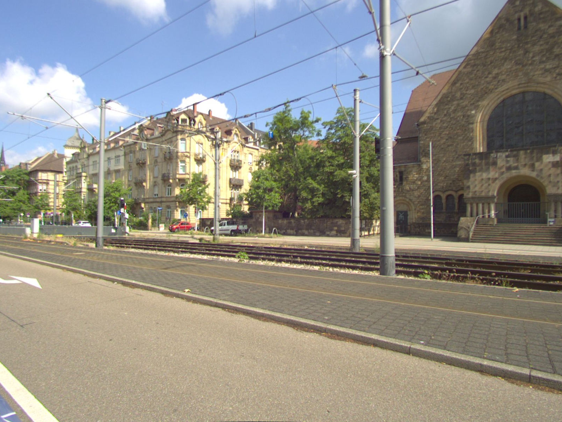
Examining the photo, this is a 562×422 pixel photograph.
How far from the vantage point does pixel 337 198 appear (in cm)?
3307

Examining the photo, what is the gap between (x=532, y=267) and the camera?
37.9ft

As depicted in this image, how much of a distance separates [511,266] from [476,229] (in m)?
19.0

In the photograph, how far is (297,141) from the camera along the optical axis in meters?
33.9

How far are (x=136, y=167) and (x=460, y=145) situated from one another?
54.7 meters

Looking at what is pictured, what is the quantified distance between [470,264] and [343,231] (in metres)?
20.9

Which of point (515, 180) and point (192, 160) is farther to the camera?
point (192, 160)

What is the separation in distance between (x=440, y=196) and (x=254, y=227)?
1890 centimetres

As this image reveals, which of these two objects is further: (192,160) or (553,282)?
(192,160)

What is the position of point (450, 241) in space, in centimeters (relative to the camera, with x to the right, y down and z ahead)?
(1313, 231, 2829)

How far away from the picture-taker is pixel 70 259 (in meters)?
11.6

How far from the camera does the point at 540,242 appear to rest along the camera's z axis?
966 inches

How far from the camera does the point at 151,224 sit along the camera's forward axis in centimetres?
5306

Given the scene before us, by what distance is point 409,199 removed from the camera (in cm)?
3546

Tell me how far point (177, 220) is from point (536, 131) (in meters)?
47.8

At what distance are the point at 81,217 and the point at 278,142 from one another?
179 ft

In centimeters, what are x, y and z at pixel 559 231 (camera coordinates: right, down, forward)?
(1874, 136, 2500)

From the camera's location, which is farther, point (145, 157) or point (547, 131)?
point (145, 157)

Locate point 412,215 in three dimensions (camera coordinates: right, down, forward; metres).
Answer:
(12.86, 0.44, 35.51)

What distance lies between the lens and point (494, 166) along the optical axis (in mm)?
28160

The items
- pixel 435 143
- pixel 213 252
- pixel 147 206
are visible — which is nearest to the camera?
pixel 213 252

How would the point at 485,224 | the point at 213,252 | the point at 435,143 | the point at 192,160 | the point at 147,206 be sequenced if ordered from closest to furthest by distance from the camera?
the point at 213,252
the point at 485,224
the point at 435,143
the point at 192,160
the point at 147,206

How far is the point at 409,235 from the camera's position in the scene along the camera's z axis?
34880 millimetres
